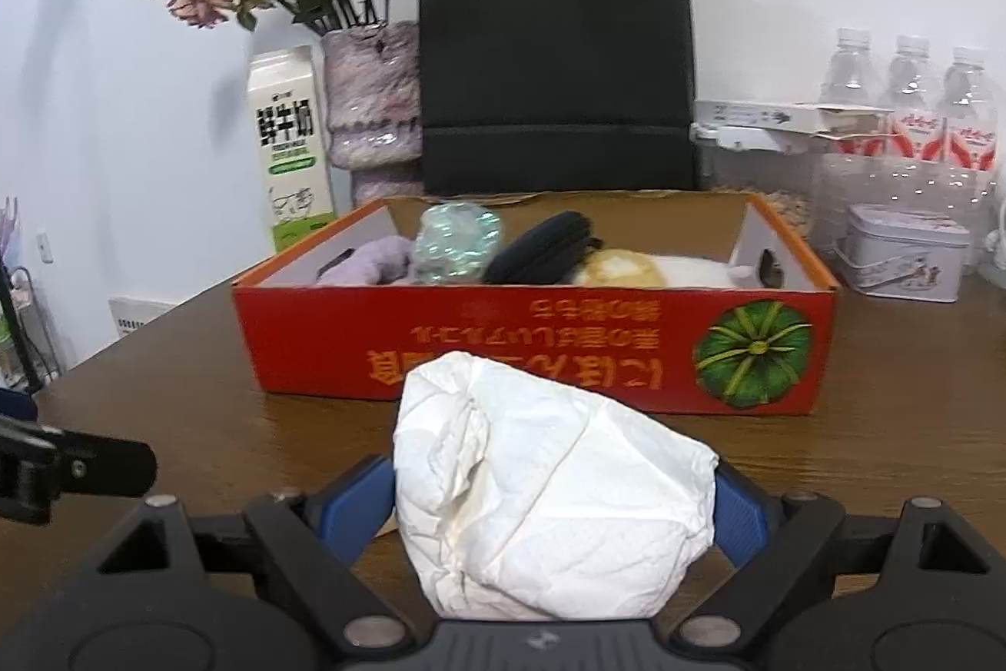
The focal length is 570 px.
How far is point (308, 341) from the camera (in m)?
0.300
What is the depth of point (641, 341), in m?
0.268
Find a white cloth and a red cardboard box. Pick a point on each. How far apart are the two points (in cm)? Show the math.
White cloth: at (541, 498), depth ≈ 12.3 cm
Red cardboard box: at (656, 349), depth ≈ 26.9 cm
Offset across the image ≈ 6.1 cm
Depth offset = 26.9 - 12.3 = 14.6 cm
Straight-line distance = sqrt(offset across the image^2 + depth offset^2) = sqrt(6.1^2 + 14.6^2) = 15.8 cm
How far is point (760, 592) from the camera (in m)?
0.063
